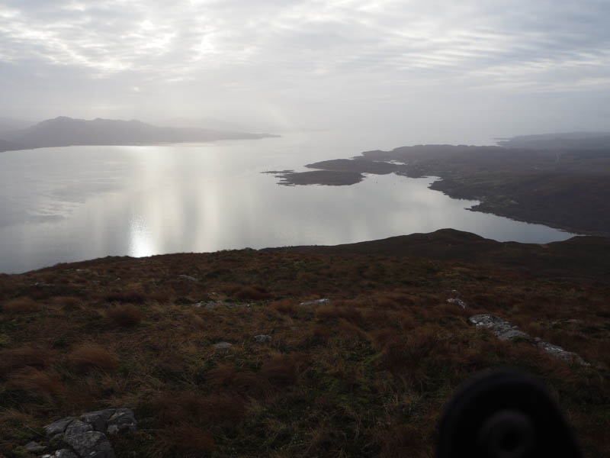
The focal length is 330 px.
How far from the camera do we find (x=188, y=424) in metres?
4.57

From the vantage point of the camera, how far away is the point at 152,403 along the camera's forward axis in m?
5.15

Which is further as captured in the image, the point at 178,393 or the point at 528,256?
the point at 528,256

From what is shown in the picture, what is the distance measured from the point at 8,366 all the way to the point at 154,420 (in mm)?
3697

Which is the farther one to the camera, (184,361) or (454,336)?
(454,336)

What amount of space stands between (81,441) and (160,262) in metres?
24.8

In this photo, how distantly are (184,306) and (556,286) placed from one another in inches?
962

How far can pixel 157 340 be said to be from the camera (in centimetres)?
777

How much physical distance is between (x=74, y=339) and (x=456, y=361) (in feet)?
28.5

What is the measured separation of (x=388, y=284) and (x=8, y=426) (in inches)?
751

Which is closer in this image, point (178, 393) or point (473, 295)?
point (178, 393)

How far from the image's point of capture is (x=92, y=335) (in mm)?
8203

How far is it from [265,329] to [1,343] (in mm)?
6187

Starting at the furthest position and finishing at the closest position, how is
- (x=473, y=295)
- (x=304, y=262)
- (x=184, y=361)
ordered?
1. (x=304, y=262)
2. (x=473, y=295)
3. (x=184, y=361)

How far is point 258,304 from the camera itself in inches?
508

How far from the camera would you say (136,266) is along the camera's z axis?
25.3 m

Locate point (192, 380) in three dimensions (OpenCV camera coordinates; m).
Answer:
(-2.07, 2.79, 6.04)

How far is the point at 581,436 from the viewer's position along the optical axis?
4484 mm

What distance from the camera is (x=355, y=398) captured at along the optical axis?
546 centimetres

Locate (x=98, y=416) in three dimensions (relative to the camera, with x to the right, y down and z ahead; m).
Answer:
(-2.96, 2.69, 4.71)

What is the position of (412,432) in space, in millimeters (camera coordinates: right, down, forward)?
(1456, 2761, 4453)

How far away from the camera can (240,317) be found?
404 inches

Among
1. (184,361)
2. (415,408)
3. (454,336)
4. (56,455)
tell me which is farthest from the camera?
(454,336)
